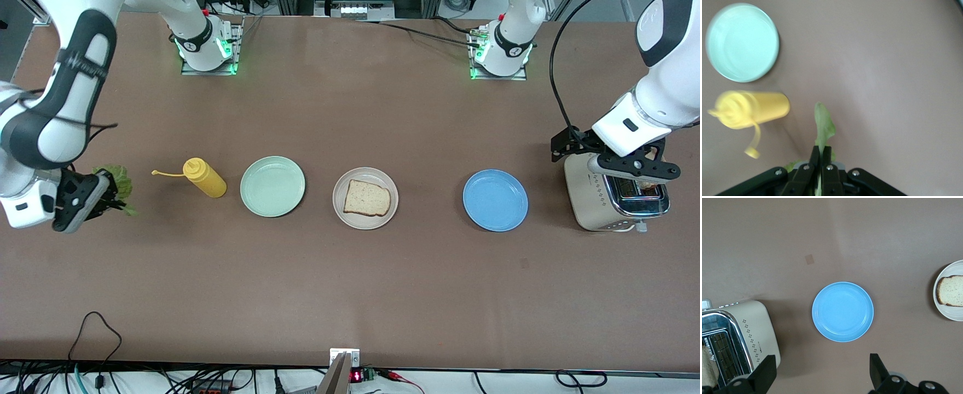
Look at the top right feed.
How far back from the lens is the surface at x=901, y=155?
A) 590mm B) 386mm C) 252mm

B)

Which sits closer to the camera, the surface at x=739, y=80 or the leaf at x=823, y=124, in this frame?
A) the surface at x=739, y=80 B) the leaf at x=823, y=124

B)

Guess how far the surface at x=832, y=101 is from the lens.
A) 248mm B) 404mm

B)

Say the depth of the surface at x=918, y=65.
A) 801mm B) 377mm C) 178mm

B)

